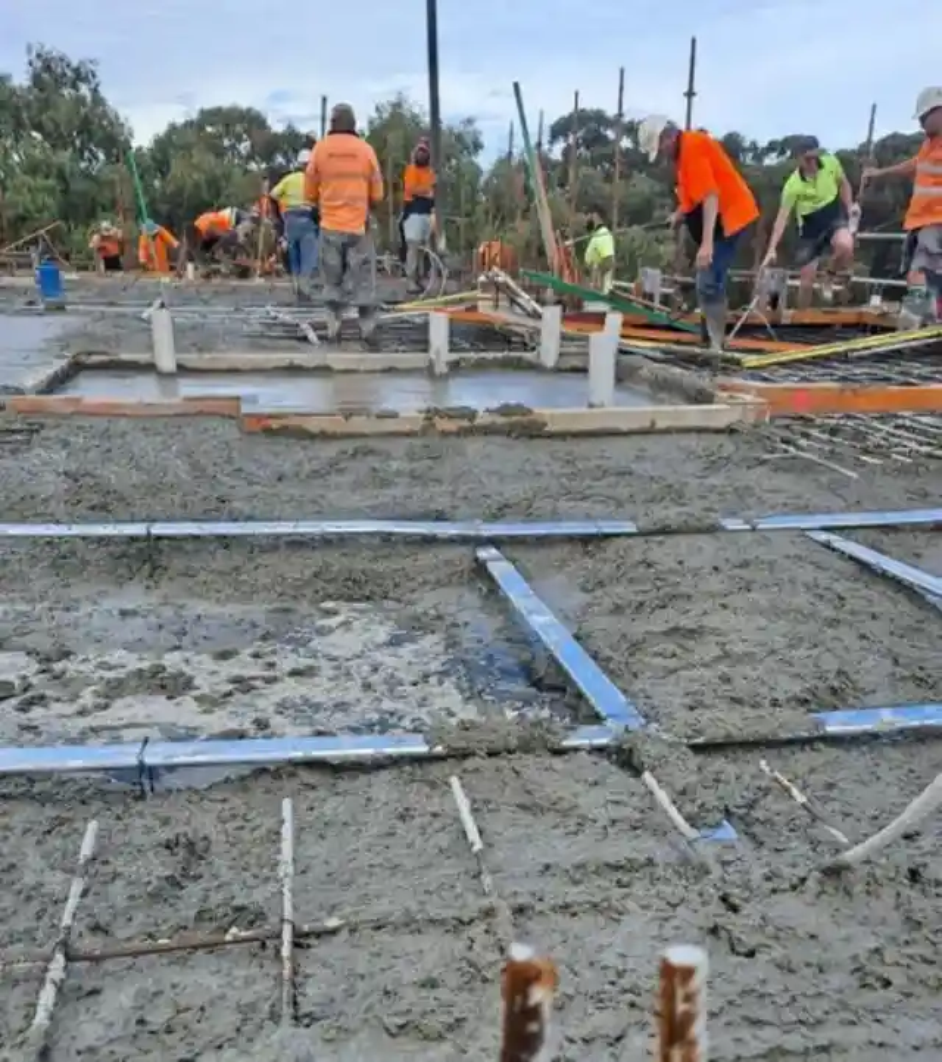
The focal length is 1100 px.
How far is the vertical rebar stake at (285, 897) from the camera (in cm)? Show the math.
Edges: (287, 796), (287, 1024)
Actual span: about 36.8 cm
Apparent span = 1024 - 796 = 228 px
Distance = focal length * actual span / apparent span = 1100 * 36.8 / 228 = 177.5 cm
